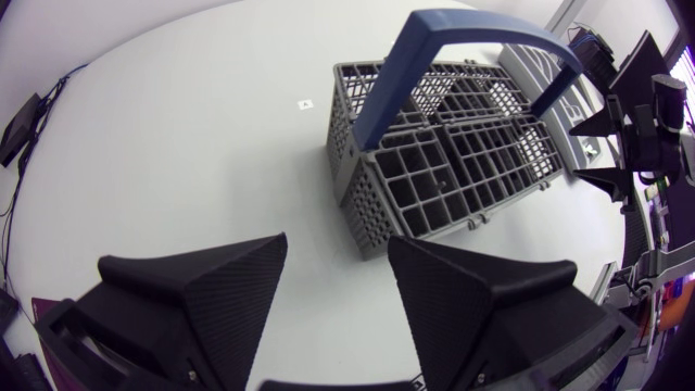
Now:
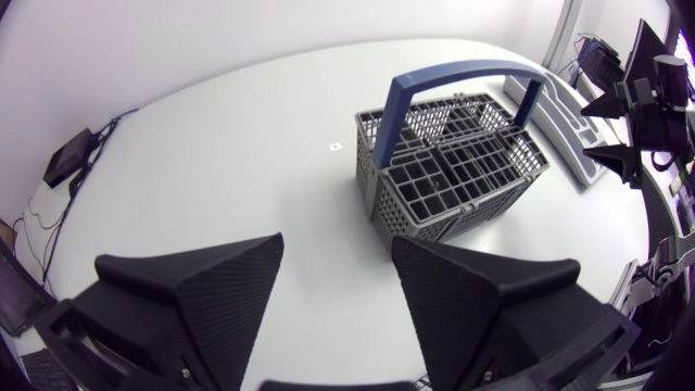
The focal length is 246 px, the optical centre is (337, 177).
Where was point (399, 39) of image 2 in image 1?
out of view
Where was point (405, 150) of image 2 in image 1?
[402, 126]
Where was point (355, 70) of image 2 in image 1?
[335, 16]
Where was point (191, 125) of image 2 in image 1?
[138, 78]
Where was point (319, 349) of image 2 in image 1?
[283, 360]
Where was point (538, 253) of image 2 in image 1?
[525, 252]
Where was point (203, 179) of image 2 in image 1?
[145, 146]
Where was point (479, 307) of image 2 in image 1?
on the gripper
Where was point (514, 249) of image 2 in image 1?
[502, 246]
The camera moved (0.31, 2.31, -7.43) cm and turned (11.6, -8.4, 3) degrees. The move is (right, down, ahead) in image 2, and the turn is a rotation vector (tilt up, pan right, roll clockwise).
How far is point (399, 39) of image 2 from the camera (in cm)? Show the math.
Same point in image 1: out of view, so can't triangulate
Depth by eye: about 69.0 cm
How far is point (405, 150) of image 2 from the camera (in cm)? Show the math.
Same point in image 1: (402, 126)
Lens distortion: small
Without the rotation = (402, 126) rotated by (-11.6, 8.4, -3) degrees = (439, 171)
Shift in x = 439 - 405 = 34 px
Pixels from centre = 439 - 337 = 102 px
Depth = (focal length * move right - pixels from centre * move ahead) / shift = (246 * 0.31 - 102 * (-7.43)) / 34 = (76.26 - (-757.86)) / 34 = 834.12 / 34 = 24.5 cm
